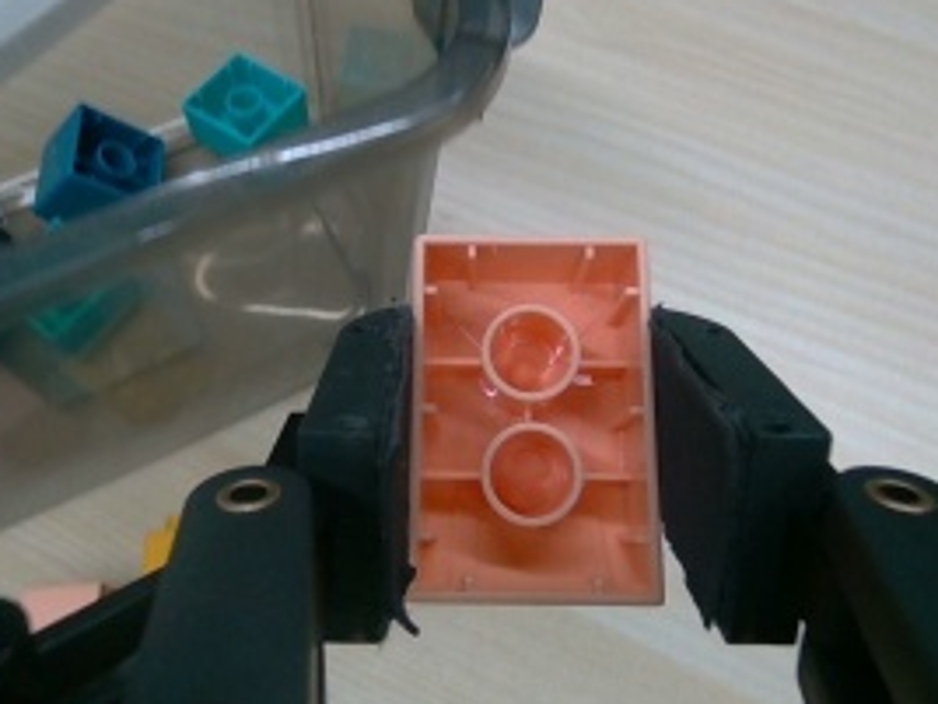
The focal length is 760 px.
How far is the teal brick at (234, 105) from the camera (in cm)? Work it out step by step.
True size ≈ 4.1 cm
Edge pixels: (189, 127), (293, 79)
Size in pixels = √((293 - 189)² + (127 - 79)²) = 115 px
Depth = focal length · true size / size in pixels = 760 · 4.1 / 115 = 27.1 cm
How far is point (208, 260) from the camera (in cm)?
15.5
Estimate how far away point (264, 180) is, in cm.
13.2
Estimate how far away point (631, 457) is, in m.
0.10
